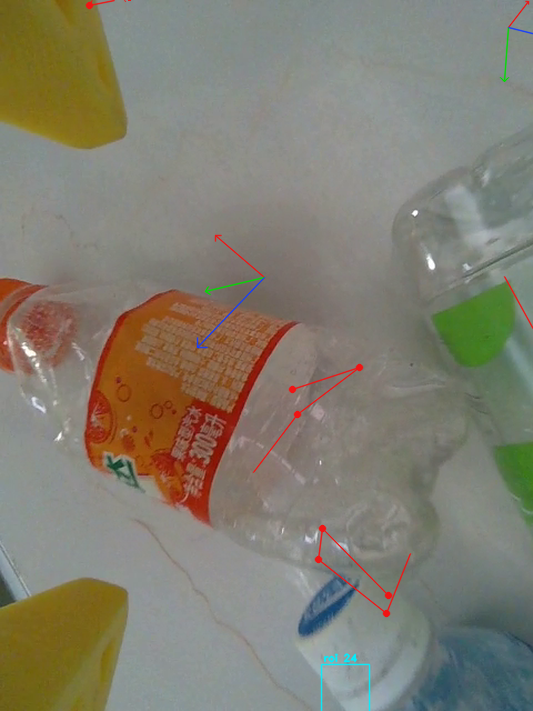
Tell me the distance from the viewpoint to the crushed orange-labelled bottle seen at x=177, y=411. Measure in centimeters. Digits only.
10.0
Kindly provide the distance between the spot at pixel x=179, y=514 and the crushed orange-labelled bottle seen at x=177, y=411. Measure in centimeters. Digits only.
7.5
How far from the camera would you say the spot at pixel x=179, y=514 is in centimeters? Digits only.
15.9
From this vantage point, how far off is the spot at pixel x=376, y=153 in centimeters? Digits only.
13.6
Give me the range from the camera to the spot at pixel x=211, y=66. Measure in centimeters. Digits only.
14.6
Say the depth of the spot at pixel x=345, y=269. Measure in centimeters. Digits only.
13.9
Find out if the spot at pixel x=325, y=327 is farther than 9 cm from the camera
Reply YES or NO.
YES
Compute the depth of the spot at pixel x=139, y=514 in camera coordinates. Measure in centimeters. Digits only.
16.3
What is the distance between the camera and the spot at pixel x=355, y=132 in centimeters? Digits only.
13.7
